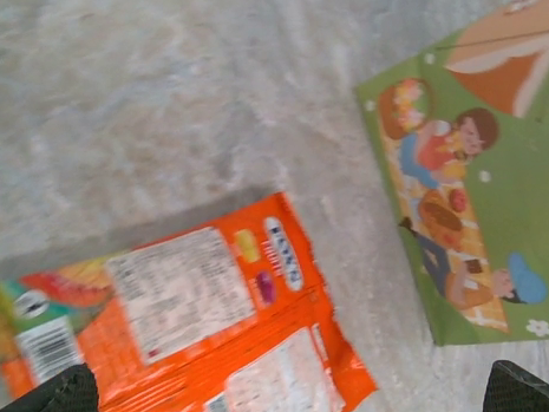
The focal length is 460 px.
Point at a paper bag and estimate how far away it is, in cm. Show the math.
Location: (522, 180)
Edge pixels: (510, 2), (510, 340)
Apparent size = 340 − 2 = 338 px
Real size ≈ 20.6 cm
Distance = focal length × real size / apparent size = 460 × 20.6 / 338 = 28.0 cm
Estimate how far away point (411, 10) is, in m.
0.435
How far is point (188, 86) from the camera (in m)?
0.266
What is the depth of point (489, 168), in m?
0.277
